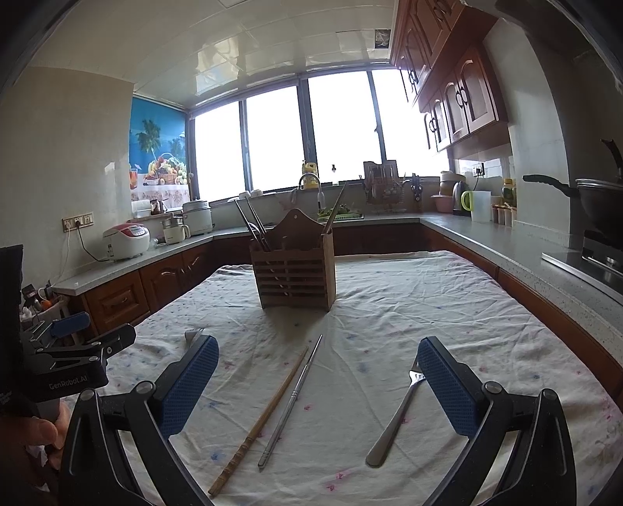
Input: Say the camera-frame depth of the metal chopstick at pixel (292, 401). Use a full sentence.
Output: The metal chopstick at pixel (292, 401) is at a depth of 22.3 centimetres.
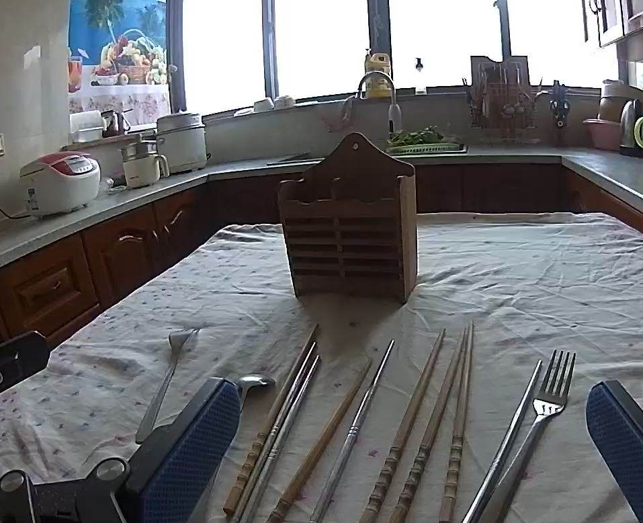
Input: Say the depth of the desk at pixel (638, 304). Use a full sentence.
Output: The desk at pixel (638, 304) is at a depth of 34.4 centimetres.
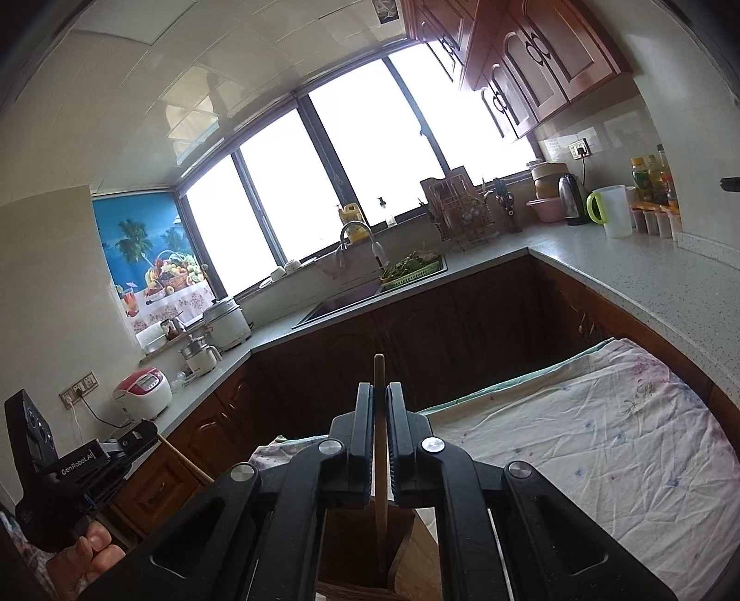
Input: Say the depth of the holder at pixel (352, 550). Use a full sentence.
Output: The holder at pixel (352, 550) is at a depth of 17.2 centimetres.
